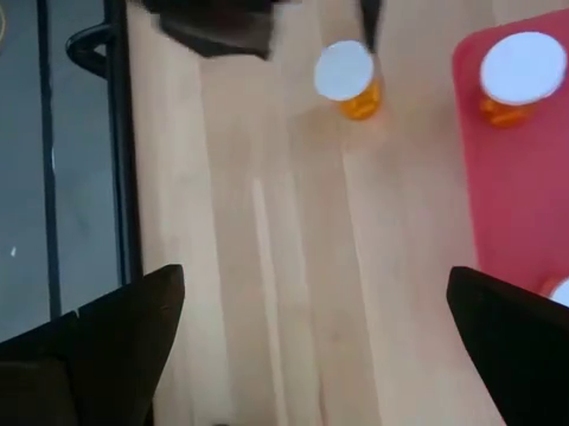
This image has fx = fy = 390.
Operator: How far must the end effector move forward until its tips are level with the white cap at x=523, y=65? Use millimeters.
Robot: About 163 millimeters.
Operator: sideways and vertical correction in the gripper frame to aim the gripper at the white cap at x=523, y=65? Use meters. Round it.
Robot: Right: 0.15 meters, then up: 0.06 meters.
